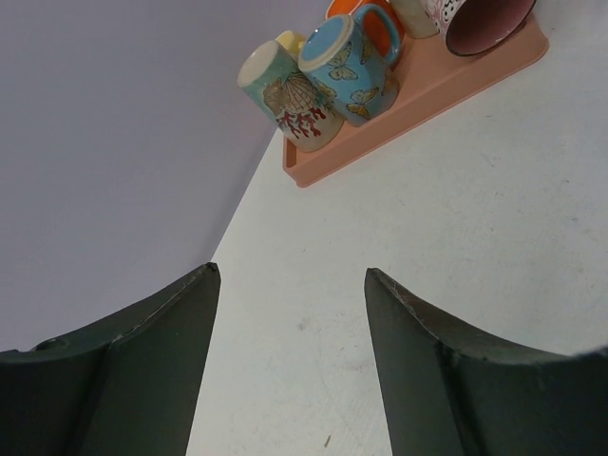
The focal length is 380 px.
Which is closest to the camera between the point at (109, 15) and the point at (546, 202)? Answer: the point at (546, 202)
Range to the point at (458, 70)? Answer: 0.411 metres
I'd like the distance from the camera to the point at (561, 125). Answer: 0.344 metres
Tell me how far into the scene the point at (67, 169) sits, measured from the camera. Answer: 0.492 metres
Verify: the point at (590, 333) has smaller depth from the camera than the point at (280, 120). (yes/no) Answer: yes
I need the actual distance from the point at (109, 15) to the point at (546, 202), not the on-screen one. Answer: 0.565 metres
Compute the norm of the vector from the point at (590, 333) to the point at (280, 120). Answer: 0.409 metres
